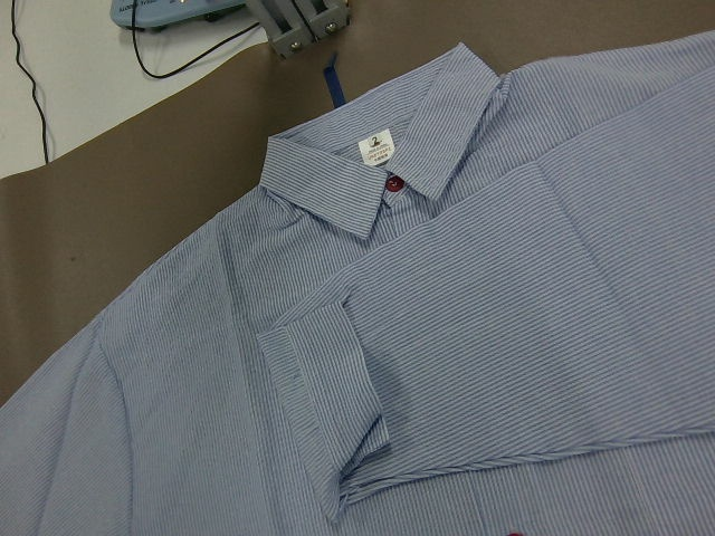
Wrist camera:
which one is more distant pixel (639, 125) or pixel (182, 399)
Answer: Pixel (182, 399).
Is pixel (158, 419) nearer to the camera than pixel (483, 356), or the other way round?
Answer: Pixel (483, 356).
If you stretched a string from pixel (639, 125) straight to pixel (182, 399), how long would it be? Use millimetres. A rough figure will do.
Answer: 369 millimetres.
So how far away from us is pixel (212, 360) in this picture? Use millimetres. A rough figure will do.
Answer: 389 millimetres.
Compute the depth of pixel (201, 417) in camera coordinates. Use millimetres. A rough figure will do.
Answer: 378 millimetres.
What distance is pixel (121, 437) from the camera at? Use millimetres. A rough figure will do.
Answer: 397 millimetres.
